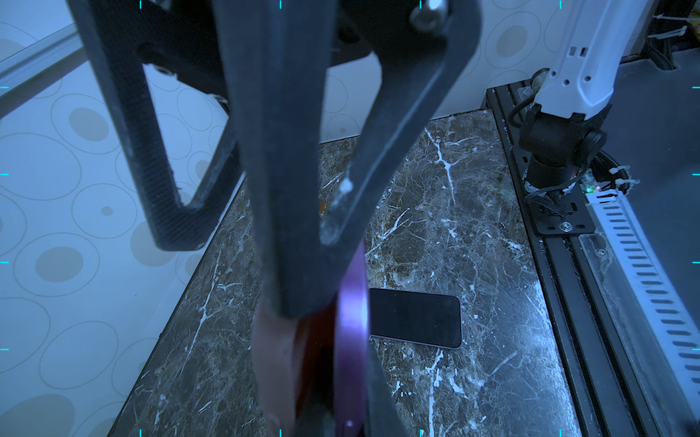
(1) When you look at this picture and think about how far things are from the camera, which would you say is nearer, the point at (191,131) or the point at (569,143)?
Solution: Checking the point at (191,131) against the point at (569,143), the one with less depth is the point at (569,143).
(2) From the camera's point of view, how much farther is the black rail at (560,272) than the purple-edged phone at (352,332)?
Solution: The additional distance from the camera to the black rail at (560,272), beyond the purple-edged phone at (352,332), is 28.8 cm.
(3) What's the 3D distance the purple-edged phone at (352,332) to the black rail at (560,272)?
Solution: Going straight from the purple-edged phone at (352,332) to the black rail at (560,272) covers 41.7 cm.
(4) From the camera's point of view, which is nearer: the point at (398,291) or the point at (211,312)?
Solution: Looking at the point at (398,291) and the point at (211,312), the camera sits closer to the point at (398,291).
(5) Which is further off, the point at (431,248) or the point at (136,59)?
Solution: Of the point at (431,248) and the point at (136,59), the one sitting further away is the point at (431,248).
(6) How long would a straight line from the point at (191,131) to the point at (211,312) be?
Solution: The actual distance between the point at (191,131) and the point at (211,312) is close to 45.9 cm.
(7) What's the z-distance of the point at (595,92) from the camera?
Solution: The camera is separated from the point at (595,92) by 27.3 cm.
